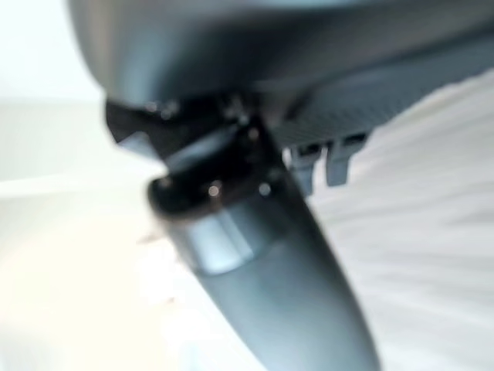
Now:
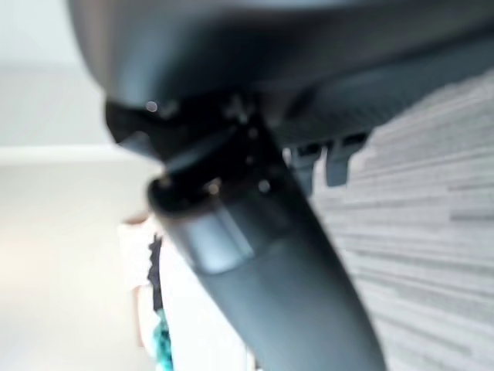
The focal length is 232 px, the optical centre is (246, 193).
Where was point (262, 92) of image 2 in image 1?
on the gripper
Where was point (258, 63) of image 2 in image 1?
on the gripper
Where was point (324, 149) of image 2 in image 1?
on the gripper
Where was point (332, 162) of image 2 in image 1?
on the gripper
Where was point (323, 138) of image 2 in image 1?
on the gripper
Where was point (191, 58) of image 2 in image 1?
on the gripper
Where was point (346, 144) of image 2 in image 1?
on the gripper
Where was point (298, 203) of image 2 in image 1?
on the gripper
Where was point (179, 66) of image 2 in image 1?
on the gripper
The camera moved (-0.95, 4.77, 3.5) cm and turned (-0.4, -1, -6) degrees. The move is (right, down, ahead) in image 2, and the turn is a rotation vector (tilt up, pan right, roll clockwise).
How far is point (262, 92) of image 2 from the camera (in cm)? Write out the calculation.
Same point in image 1: it moves with the camera, so can't triangulate
Depth by eye ~ 7.1 cm
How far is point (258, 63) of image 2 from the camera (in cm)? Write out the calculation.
Same point in image 1: it moves with the camera, so can't triangulate
Depth by eye ~ 5.7 cm
